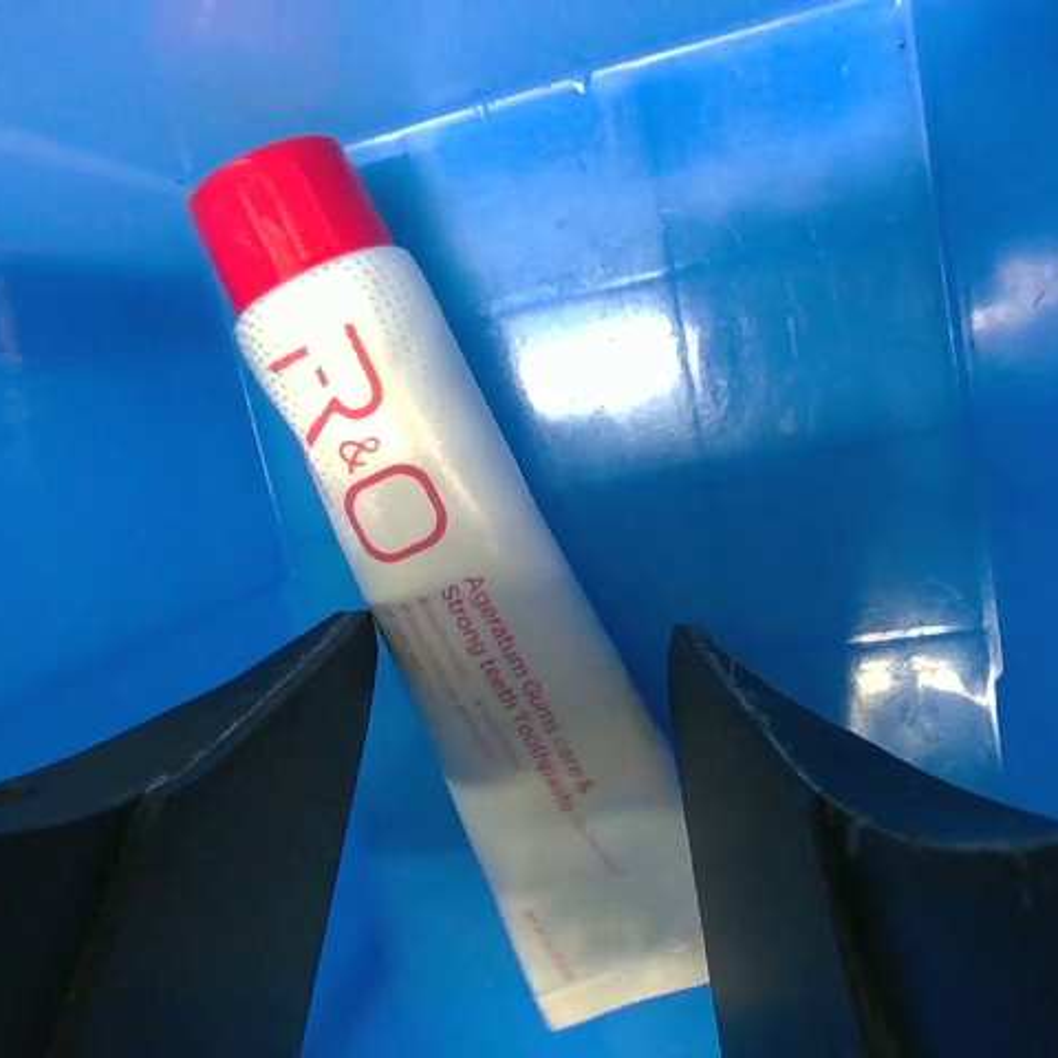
**how wide would u say the silvery-white toothpaste tube is
Answer in mm. Answer in JSON.**
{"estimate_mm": 32}

**How much distance separates the camera from the silvery-white toothpaste tube? Answer in mm. Answer in JSON.**
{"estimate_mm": 143}

**How long is the silvery-white toothpaste tube at its longest point? Answer in mm. Answer in JSON.**
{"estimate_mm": 151}

